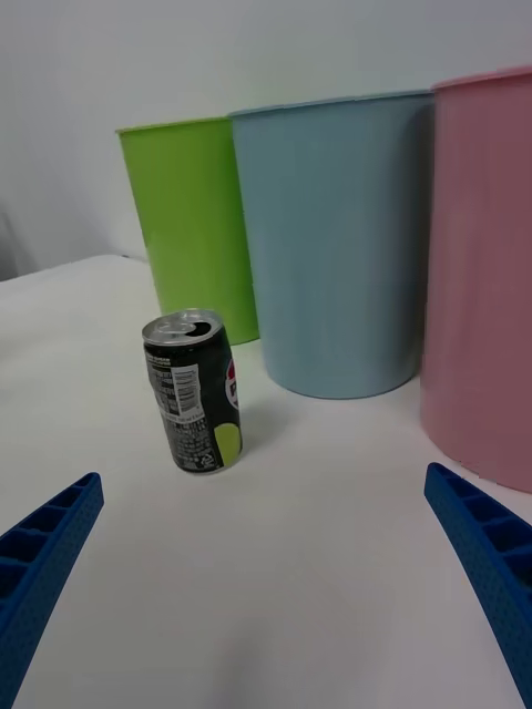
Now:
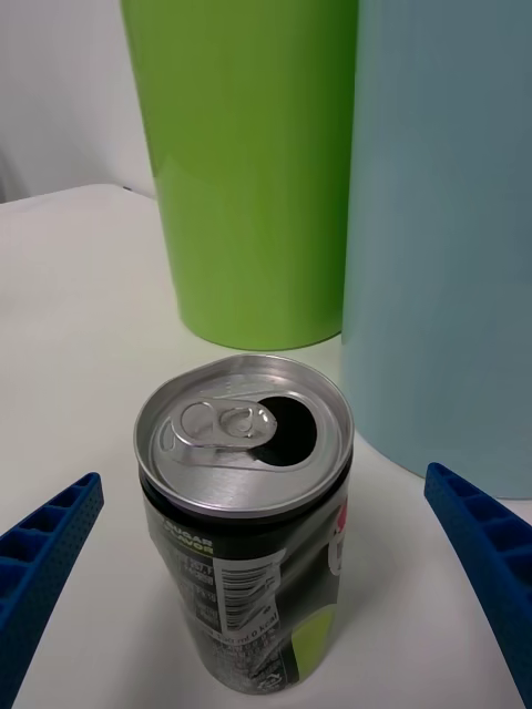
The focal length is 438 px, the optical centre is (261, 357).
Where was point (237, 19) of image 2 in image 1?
[185, 164]
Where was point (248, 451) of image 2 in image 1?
[184, 333]
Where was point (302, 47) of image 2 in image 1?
[220, 174]
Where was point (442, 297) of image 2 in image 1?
[285, 287]
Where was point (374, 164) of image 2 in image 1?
[250, 230]
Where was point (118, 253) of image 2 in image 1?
[121, 299]
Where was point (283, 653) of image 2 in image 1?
[211, 442]
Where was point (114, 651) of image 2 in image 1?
[134, 467]
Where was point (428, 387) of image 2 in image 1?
[291, 337]
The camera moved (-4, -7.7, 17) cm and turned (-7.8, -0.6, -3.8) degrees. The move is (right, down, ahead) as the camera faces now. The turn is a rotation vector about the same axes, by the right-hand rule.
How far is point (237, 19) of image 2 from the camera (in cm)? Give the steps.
In image 1: (185, 164)
Lens distortion: too large to triangulate
Depth ≈ 19.5 cm
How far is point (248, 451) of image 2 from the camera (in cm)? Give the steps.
In image 1: (184, 333)
Lens distortion: small
With the camera's turn undone = (184, 333) rotated by (7.8, 0.6, 3.8) degrees = (191, 267)
Parallax in y = 267 - 451 = -184 px
Pixels from centre = 267 - 357 = -90 px
Depth = (focal length · move down - pixels from centre · move ahead) / parallax = (438 · (-7.7) - (-90) · 17) / (-184) = (-3372.6 - (-1530)) / (-184) = -1842.6 / (-184) = 10.0 cm
